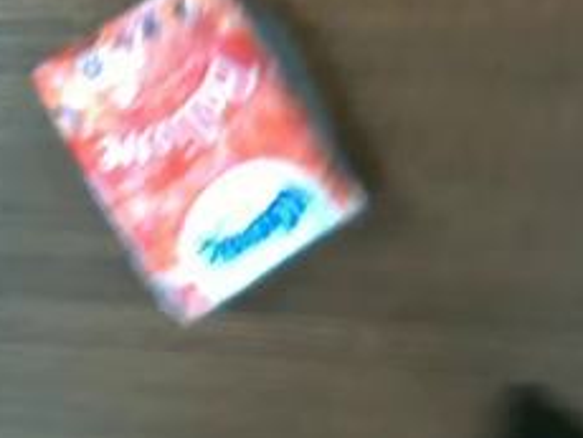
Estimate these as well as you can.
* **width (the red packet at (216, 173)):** 5.6 cm
